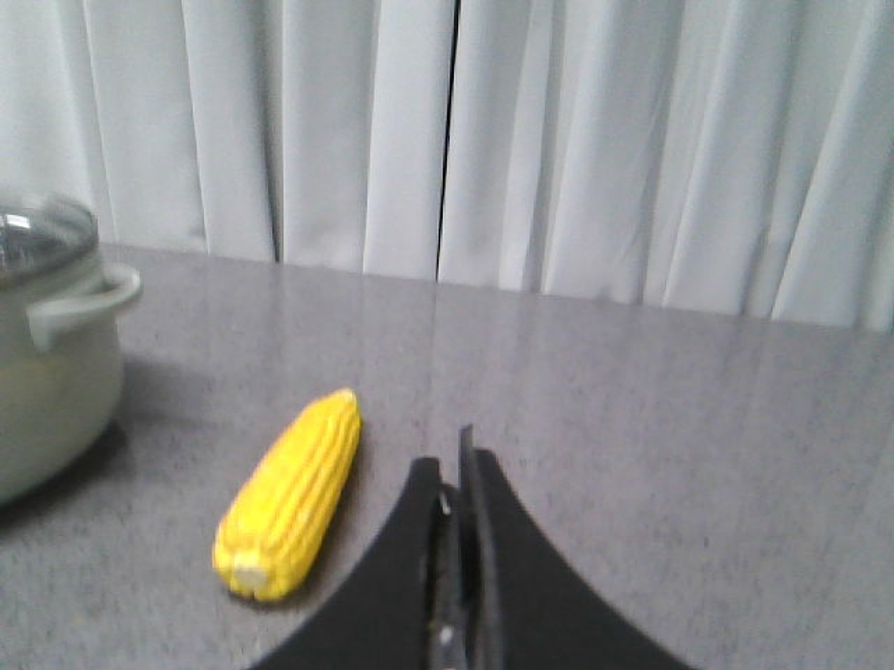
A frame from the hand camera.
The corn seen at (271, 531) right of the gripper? no
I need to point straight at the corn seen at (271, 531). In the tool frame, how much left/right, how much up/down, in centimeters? Left 8.9 cm, then down 14.6 cm.
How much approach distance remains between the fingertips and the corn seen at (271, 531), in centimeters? Approx. 18.3 cm.
